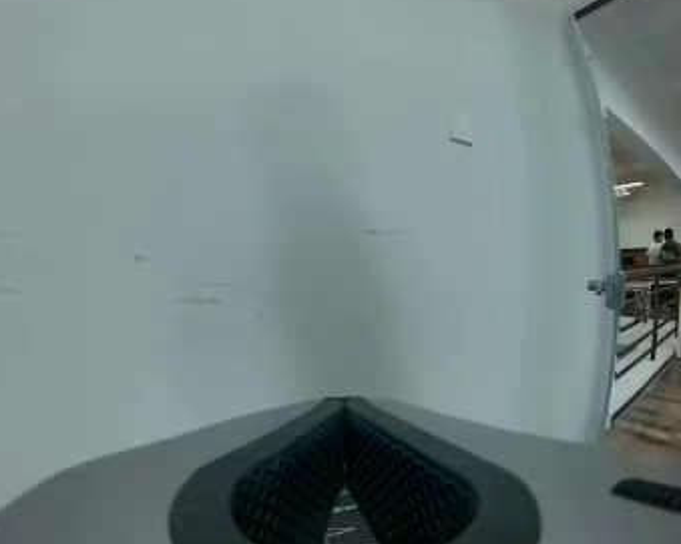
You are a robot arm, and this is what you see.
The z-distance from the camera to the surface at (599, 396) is 120.1 centimeters.
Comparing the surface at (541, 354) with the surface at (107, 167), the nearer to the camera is the surface at (107, 167).
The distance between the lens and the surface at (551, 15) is 104.9 centimeters.
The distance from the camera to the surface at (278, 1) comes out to 57.0 centimeters.
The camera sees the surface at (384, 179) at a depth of 69.1 centimeters.
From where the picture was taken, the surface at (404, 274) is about 71.9 centimeters away.
